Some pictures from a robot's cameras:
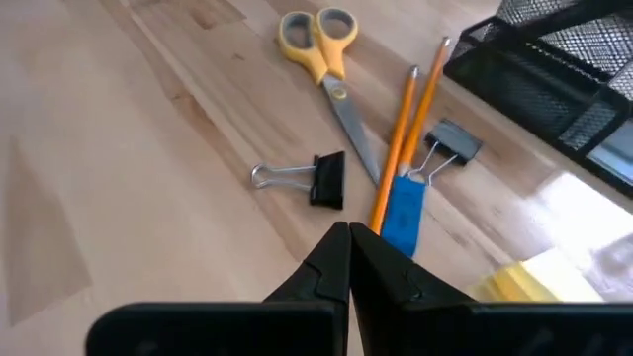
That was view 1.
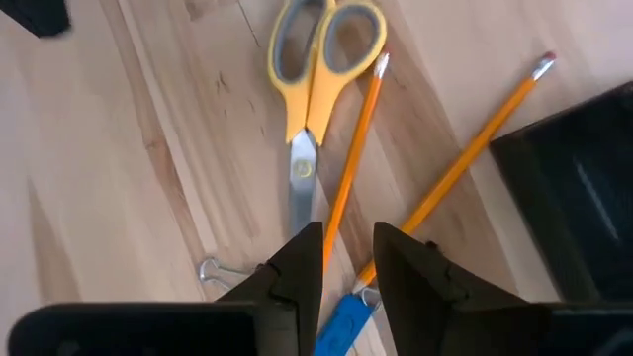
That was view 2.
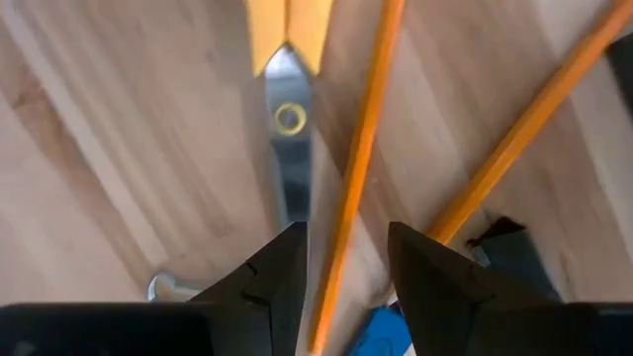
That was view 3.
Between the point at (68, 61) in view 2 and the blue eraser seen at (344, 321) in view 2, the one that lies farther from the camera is the point at (68, 61) in view 2.
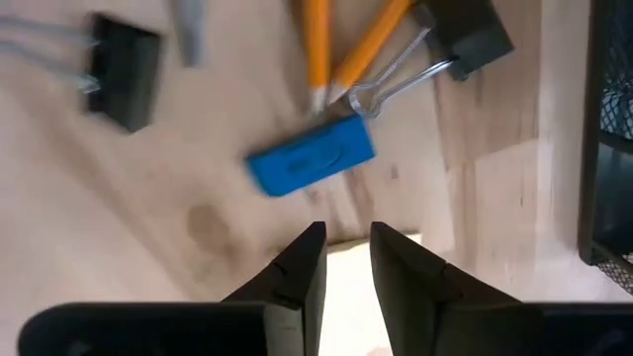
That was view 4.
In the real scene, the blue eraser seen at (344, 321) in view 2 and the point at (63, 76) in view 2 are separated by 25 centimeters, point to point.
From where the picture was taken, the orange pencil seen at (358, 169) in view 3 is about 11 centimeters away.
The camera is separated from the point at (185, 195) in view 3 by 12 centimeters.
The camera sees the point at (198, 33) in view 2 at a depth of 22 centimeters.
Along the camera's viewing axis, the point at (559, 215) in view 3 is 12 centimeters out.
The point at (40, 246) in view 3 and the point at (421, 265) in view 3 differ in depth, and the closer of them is the point at (421, 265) in view 3.
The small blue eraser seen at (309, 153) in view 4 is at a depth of 12 centimeters.
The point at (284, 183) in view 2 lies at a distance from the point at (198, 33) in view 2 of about 12 centimeters.
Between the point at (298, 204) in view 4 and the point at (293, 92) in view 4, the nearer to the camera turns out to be the point at (293, 92) in view 4.
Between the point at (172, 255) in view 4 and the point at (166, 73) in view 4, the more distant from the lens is the point at (172, 255) in view 4.
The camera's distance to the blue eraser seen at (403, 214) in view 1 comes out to 18 centimeters.
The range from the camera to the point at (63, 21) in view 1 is 27 centimeters.
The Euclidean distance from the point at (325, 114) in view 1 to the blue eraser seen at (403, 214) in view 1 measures 9 centimeters.
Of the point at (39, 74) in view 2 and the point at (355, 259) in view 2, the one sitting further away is the point at (39, 74) in view 2.
